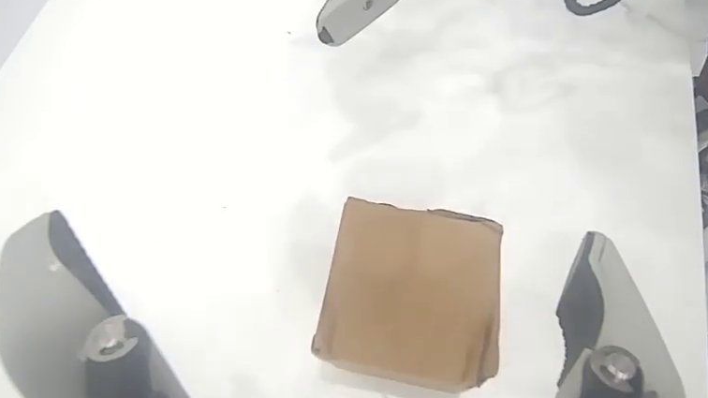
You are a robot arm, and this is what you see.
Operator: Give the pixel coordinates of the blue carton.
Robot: not visible
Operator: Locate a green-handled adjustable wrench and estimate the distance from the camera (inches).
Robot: no green-handled adjustable wrench in this image
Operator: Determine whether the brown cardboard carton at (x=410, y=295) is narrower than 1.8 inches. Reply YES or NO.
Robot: NO
